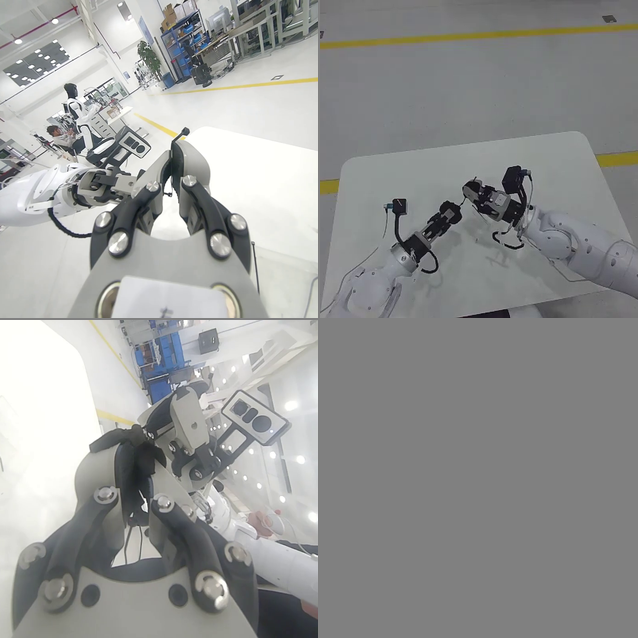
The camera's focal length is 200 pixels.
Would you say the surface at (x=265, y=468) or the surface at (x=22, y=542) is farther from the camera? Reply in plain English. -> The surface at (x=265, y=468) is further.
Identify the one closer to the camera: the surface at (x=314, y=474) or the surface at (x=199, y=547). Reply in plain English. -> Going with the surface at (x=199, y=547).
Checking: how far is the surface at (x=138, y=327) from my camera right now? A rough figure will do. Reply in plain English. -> About 4.4 m.
